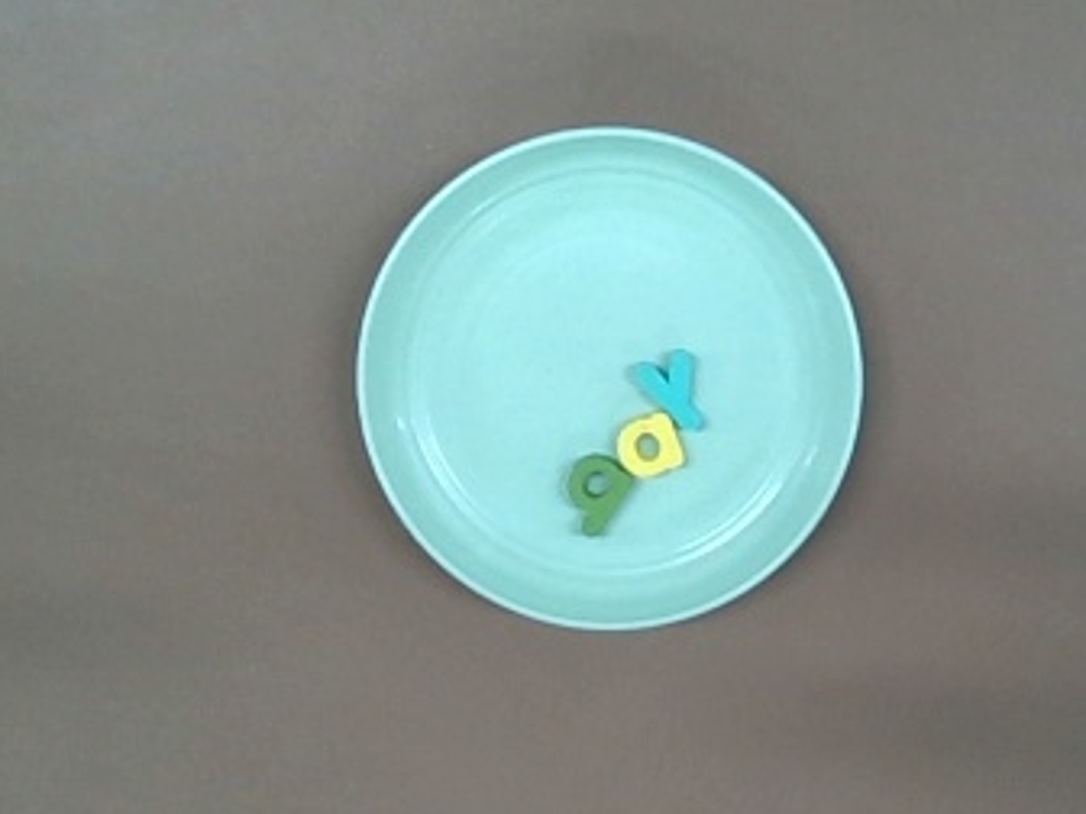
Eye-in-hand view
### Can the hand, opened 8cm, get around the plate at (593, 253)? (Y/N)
N

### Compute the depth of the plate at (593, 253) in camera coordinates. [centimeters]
49.9

